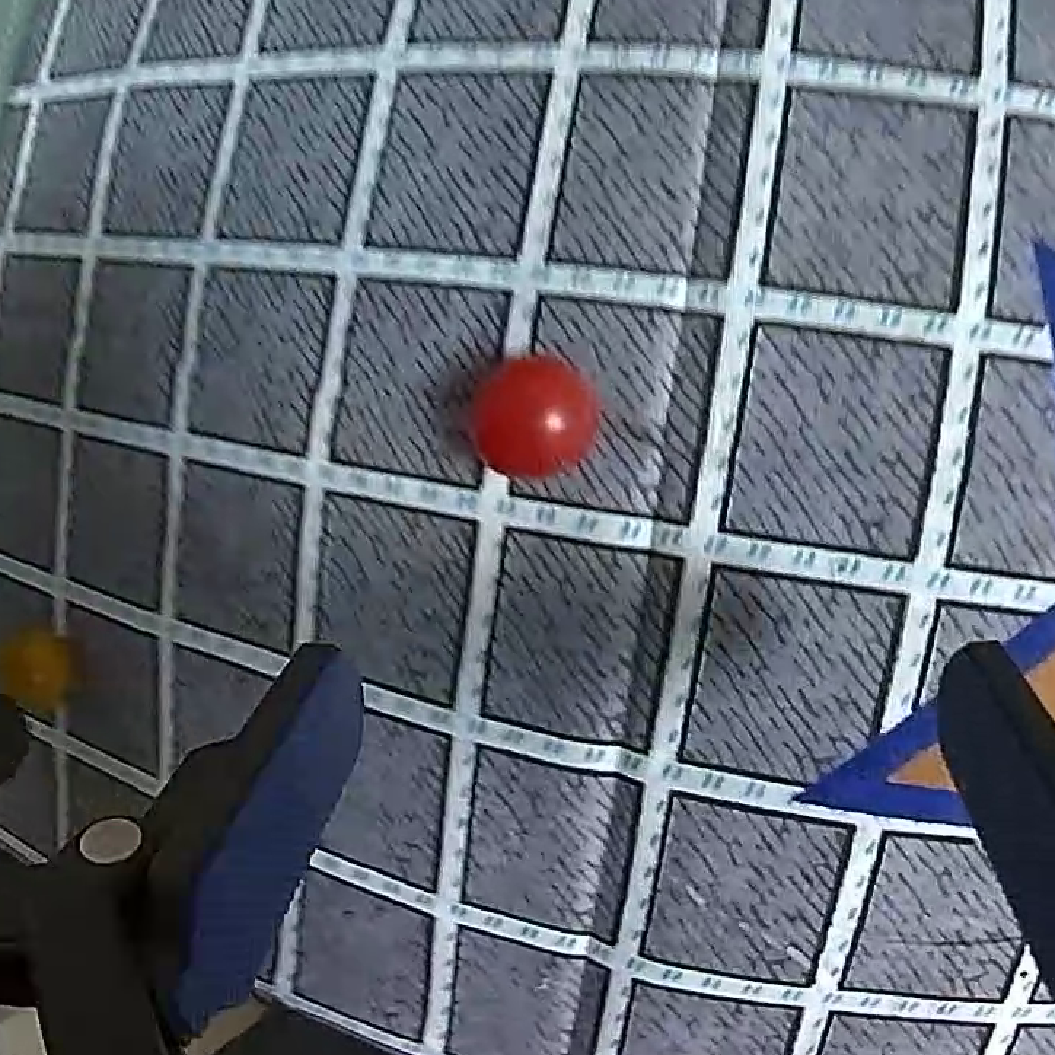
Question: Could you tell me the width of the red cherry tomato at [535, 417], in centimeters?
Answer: 2.2 cm

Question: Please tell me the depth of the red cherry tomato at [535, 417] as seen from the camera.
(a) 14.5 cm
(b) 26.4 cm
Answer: a

